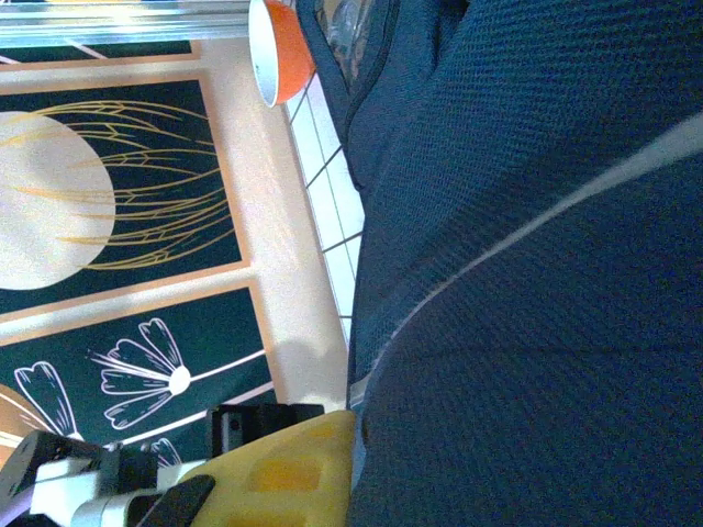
More than 100 cm between the camera and the surface at 144,414? Reply YES or NO.
Answer: NO.
Work out how far the surface at 212,145 is from the camera's viewpoint. (in centimetres)
Answer: 70.4 cm.
Which one is closer up, the surface at 185,170 or the surface at 91,475?
Answer: The surface at 91,475.
How far does the surface at 36,226 lie from the point of view of this shot? (in centimetres)
Answer: 61.4 cm.
